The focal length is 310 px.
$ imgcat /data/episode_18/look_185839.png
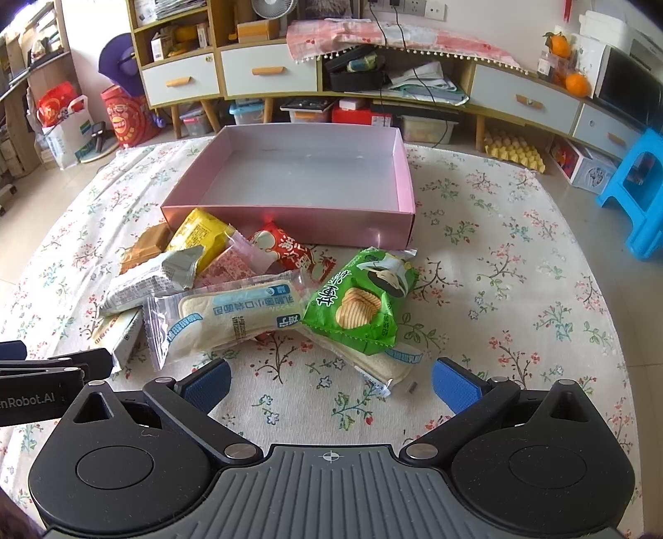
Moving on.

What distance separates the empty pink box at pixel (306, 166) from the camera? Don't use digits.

Thirty-nine centimetres.

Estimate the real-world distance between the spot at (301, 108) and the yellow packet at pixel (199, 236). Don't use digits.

One hundred centimetres.

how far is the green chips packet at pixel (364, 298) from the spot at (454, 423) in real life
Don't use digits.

Thirteen centimetres.

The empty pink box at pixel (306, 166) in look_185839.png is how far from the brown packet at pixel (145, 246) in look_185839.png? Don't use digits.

Twenty-three centimetres.

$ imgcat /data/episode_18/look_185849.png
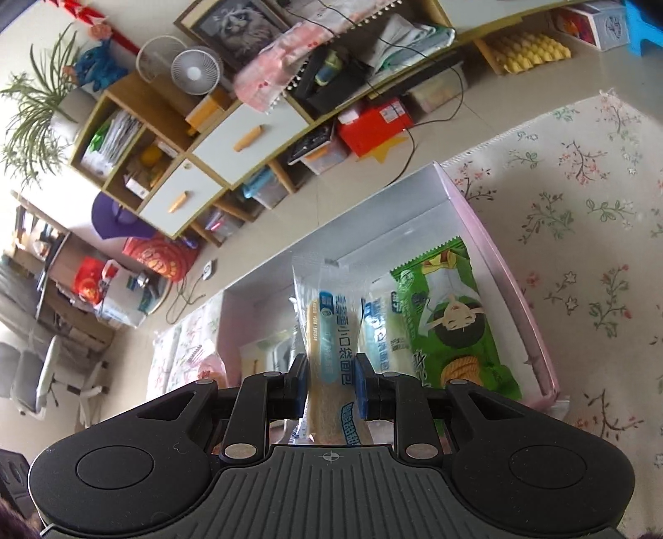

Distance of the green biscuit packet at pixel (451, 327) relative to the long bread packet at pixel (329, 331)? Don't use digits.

Seven centimetres.

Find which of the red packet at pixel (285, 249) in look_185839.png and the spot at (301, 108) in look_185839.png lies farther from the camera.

The spot at (301, 108) in look_185839.png.

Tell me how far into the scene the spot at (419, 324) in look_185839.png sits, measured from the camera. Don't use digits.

Twenty-five centimetres.

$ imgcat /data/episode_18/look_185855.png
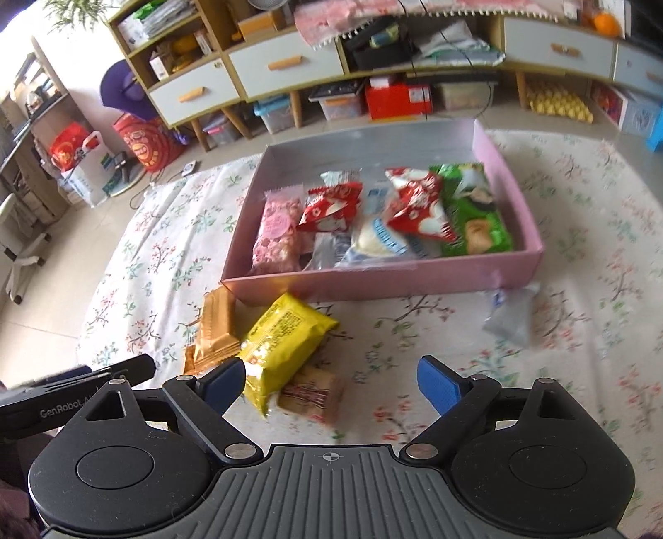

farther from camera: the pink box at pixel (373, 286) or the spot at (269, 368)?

The pink box at pixel (373, 286).

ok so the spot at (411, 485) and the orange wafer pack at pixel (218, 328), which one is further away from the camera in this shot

The orange wafer pack at pixel (218, 328).

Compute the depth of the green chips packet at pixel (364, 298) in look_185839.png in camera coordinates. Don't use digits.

Nineteen centimetres.

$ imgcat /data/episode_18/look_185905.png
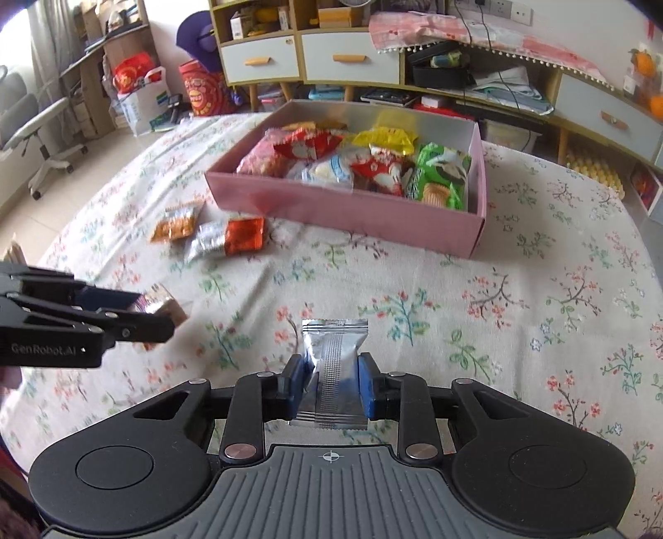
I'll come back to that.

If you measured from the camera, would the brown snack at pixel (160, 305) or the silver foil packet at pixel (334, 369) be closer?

The silver foil packet.

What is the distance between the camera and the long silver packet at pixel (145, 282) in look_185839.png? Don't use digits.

Twenty centimetres.

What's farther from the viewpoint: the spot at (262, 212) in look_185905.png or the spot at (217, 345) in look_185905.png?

The spot at (262, 212) in look_185905.png.

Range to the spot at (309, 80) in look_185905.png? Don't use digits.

Ninety-nine centimetres.

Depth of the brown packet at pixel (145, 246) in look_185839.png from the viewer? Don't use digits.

Twenty-five centimetres.

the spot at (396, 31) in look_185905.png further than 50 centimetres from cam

Yes.

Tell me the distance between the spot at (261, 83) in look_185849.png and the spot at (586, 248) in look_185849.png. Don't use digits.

Eighty-nine centimetres.

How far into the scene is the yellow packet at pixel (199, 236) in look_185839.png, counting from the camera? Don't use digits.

Twenty-four centimetres.

